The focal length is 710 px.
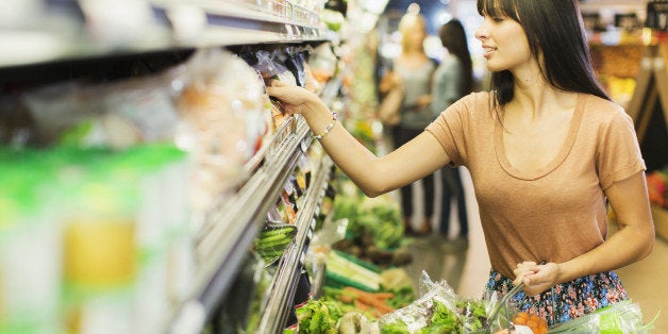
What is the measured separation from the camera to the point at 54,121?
3.07ft

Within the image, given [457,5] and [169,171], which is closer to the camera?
[169,171]

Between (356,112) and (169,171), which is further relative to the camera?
(356,112)

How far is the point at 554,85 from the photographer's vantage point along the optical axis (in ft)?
7.38

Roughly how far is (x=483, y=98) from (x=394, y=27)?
18.9 m

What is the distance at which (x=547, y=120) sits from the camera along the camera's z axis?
2268 mm

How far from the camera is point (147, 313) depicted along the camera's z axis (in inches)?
32.3

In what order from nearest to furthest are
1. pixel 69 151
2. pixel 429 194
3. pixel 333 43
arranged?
pixel 69 151 < pixel 333 43 < pixel 429 194

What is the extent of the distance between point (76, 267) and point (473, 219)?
6.61m

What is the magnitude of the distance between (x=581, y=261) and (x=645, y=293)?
2.93 metres

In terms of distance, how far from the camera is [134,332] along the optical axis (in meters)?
0.78

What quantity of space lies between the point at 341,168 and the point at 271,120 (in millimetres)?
573

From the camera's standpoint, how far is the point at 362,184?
2.36 metres

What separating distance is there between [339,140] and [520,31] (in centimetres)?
66

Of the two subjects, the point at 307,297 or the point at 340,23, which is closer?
the point at 307,297

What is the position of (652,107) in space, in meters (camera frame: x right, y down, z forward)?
(3.05, -0.57, 6.75)

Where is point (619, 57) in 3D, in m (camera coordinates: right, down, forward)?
(3.93, -1.50, 9.70)

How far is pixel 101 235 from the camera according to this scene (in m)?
0.74

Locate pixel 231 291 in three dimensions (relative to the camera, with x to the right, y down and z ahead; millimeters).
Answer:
(-205, 250, 1410)

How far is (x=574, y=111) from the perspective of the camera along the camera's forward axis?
7.32 ft

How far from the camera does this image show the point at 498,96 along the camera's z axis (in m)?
2.38

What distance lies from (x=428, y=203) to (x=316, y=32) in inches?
151

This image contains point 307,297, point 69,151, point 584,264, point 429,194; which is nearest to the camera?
point 69,151
